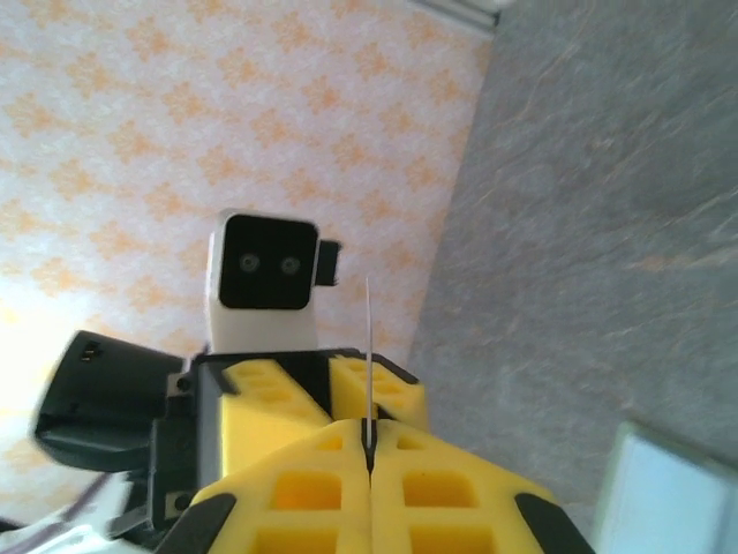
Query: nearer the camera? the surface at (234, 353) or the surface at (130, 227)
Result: The surface at (234, 353).
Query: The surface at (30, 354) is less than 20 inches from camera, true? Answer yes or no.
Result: No.
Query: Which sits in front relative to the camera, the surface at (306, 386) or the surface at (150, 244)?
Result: The surface at (306, 386).
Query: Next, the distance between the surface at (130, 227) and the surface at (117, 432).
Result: 19.5 inches.
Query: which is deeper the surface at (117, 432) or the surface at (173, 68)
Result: The surface at (173, 68).
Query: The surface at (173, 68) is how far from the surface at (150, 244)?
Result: 9.8 inches.
